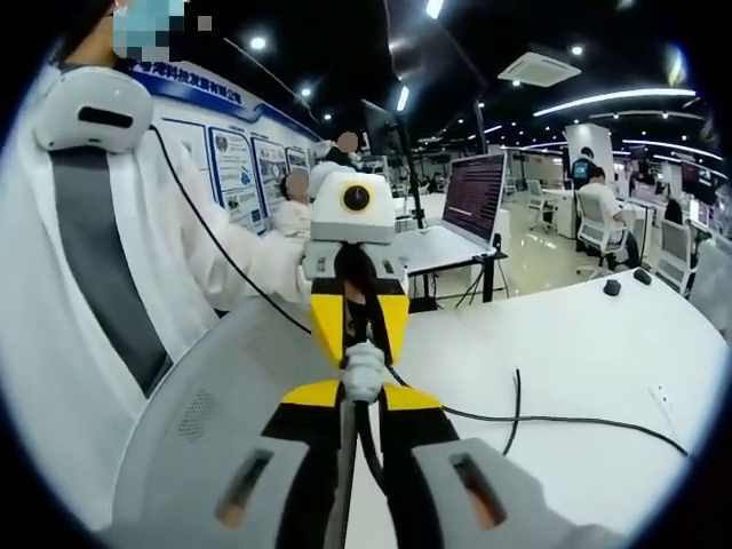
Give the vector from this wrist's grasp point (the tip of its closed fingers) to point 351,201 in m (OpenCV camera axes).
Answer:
(-0.015, -0.126, 0.076)

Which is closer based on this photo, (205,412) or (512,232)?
(205,412)

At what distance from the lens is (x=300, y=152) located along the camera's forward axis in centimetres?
361.4

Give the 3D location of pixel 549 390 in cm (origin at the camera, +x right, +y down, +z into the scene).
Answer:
(32.5, 20.1, 29.5)

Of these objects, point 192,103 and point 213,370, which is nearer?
point 213,370

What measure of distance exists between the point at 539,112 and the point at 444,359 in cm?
604.6

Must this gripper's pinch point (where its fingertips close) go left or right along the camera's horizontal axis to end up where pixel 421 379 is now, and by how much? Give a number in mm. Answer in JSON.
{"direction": "right", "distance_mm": 101}

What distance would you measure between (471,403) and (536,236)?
427.2cm

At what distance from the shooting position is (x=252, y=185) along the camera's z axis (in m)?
2.246

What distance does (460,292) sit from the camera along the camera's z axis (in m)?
2.003

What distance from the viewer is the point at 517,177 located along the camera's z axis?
16.062 feet

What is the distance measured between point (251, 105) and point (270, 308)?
10.447 feet

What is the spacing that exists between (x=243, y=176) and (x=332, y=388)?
2573 mm

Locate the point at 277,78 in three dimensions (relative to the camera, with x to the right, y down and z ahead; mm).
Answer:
(-1285, -2910, 2470)

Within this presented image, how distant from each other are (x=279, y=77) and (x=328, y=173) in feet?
12.675

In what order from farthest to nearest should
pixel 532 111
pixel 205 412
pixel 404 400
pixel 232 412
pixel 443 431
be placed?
1. pixel 532 111
2. pixel 232 412
3. pixel 205 412
4. pixel 404 400
5. pixel 443 431

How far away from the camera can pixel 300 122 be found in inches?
143.34

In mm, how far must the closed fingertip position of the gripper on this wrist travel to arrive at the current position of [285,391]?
219

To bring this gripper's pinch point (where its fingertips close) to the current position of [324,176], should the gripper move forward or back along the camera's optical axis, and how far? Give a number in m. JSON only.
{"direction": "forward", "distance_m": 0.085}

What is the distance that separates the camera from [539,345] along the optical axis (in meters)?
0.401

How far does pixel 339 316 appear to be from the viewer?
0.137 meters

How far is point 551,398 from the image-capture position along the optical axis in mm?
278

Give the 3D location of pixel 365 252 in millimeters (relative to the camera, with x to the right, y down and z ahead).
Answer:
(0, -21, 212)

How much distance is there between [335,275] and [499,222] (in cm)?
199.3

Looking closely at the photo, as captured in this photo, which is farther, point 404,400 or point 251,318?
point 251,318

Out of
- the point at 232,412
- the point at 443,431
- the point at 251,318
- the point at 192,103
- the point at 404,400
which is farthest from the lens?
the point at 192,103

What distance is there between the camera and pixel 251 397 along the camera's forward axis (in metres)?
0.240
